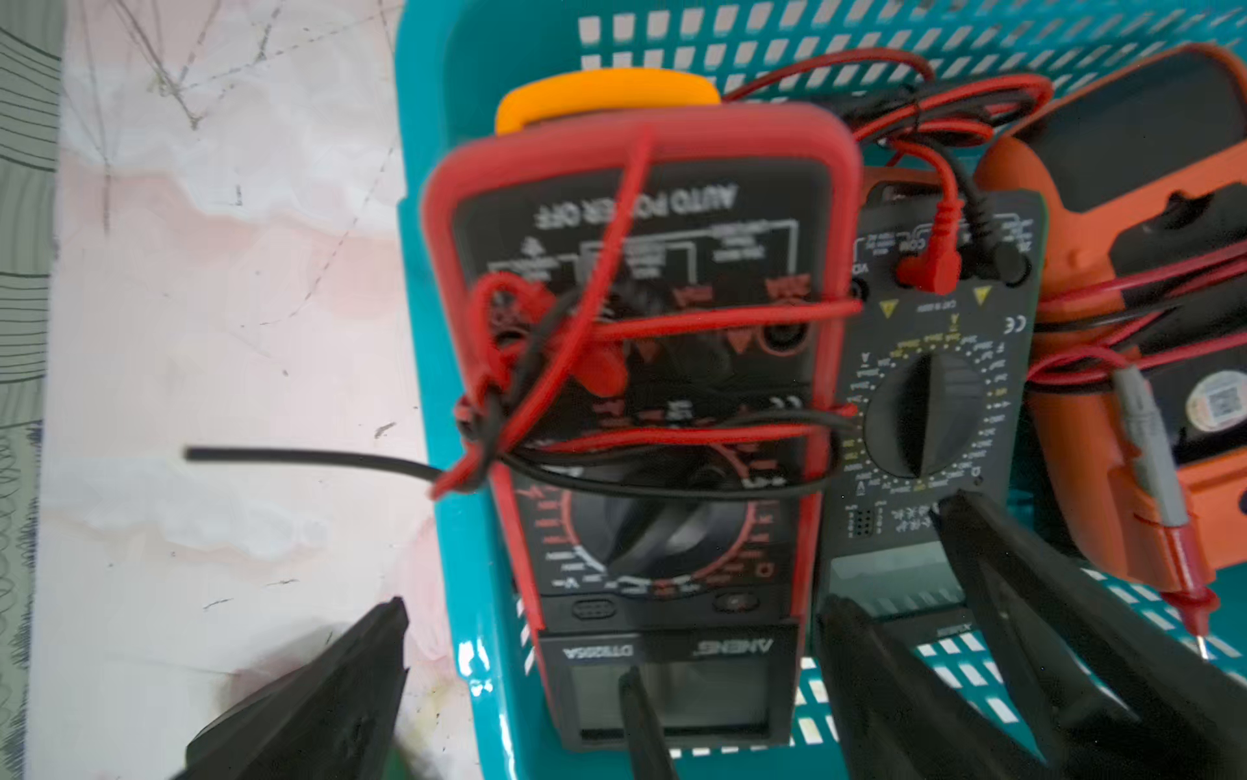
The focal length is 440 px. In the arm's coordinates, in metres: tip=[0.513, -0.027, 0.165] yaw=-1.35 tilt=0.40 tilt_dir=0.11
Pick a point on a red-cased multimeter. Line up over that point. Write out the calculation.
Red-cased multimeter: pixel (686, 599)
Where the gripper would land: (611, 570)
Error right in the picture ~ 0.021 m
Error up in the picture ~ -0.010 m
Picture right, in the arm's axes = (cos(yaw), sin(yaw)) = (cos(-1.35), sin(-1.35)) = (0.219, -0.976)
Picture up, in the arm's axes = (-sin(yaw), cos(yaw)) = (0.976, 0.219)
Move = error right * picture right + error up * picture up = 0.021 * (0.219, -0.976) + (-0.010) * (0.976, 0.219) = (-0.005, -0.023) m
Goal = tip + move = (0.513, -0.027) + (-0.005, -0.023) = (0.508, -0.050) m
Length of the move = sqrt((-0.005)**2 + (-0.023)**2) = 0.024 m
Lined up before moving (within 0.02 m)? 0.024 >= 0.02, so no
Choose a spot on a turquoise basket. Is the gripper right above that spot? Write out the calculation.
Turquoise basket: pixel (474, 50)
Where the gripper would land: (611, 570)
Error right in the picture ~ -0.039 m
Error up in the picture ~ 0.139 m
Picture right, in the arm's axes = (cos(yaw), sin(yaw)) = (cos(-1.35), sin(-1.35)) = (0.219, -0.976)
Picture up, in the arm's axes = (-sin(yaw), cos(yaw)) = (0.976, 0.219)
Move = error right * picture right + error up * picture up = -0.039 * (0.219, -0.976) + 0.139 * (0.976, 0.219) = (0.127, 0.069) m
Goal = tip + move = (0.513, -0.027) + (0.127, 0.069) = (0.640, 0.042) m
Length of the move = sqrt(0.127**2 + 0.069**2) = 0.145 m
Lined up (within 0.02 m)? 0.145 >= 0.02, so no
